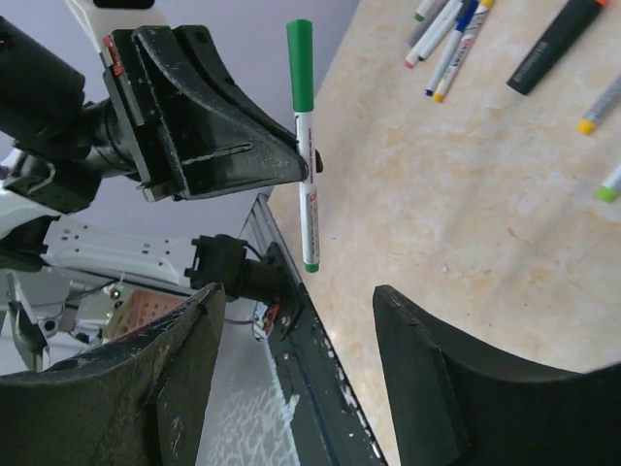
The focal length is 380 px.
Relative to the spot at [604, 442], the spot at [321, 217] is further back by 536 millimetres.
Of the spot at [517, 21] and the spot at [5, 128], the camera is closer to the spot at [5, 128].
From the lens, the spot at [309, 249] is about 228 millimetres away.
